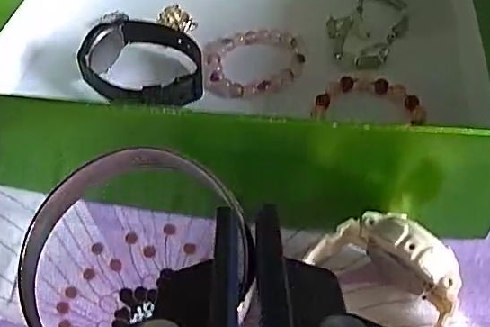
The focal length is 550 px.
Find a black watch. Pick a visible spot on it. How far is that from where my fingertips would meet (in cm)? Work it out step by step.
Where the fingertips would meet: pixel (253, 234), depth ~ 12.9 cm
Black watch: pixel (101, 50), depth ~ 31.3 cm
Ahead = object depth - fingertip depth = 31.3 - 12.9 = 18.4 cm
Right of the fingertips ~ -8.7 cm
Down from the fingertips ~ -5.4 cm
Straight-line distance = sqrt(ahead**2 + right**2 + down**2) = sqrt(18.4**2 + (-8.7)**2 + (-5.4)**2) = 21.1 cm
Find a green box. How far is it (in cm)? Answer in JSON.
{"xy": [325, 172], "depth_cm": 21.0}
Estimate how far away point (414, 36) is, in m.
0.33
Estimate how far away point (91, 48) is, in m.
0.30
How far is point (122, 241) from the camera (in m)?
0.25
